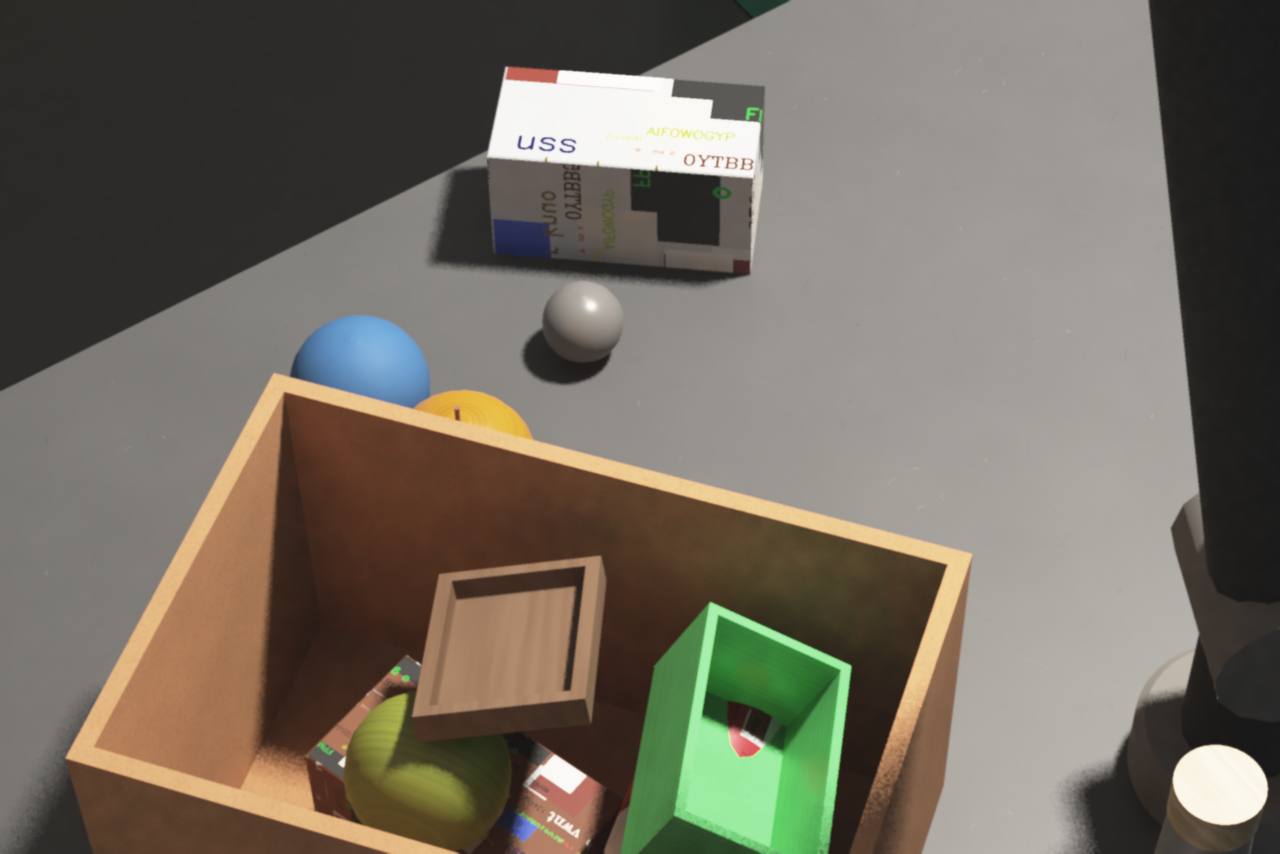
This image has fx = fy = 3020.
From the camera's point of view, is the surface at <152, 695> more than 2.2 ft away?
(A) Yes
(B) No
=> A
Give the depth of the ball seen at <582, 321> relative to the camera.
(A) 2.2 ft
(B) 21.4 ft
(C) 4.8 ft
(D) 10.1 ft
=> C
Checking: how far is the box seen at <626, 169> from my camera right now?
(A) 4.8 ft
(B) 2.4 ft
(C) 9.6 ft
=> A
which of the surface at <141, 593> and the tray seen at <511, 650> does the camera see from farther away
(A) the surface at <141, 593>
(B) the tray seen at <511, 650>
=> A
